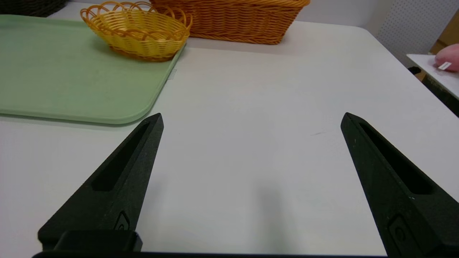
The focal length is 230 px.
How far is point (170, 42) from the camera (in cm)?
34.6
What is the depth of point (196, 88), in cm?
32.2
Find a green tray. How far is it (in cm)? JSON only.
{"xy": [69, 81], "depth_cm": 31.2}
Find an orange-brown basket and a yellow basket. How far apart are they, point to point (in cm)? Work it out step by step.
Orange-brown basket: pixel (242, 20), depth ≈ 40.9 cm
Yellow basket: pixel (144, 33), depth ≈ 37.3 cm
Difference across the image ≈ 16.5 cm
Depth difference = 40.9 − 37.3 = 3.6 cm
Straight-line distance = √(difference across the image² + depth difference²) = √(16.5² + 3.6²) = 16.9 cm
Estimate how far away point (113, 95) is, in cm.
29.5
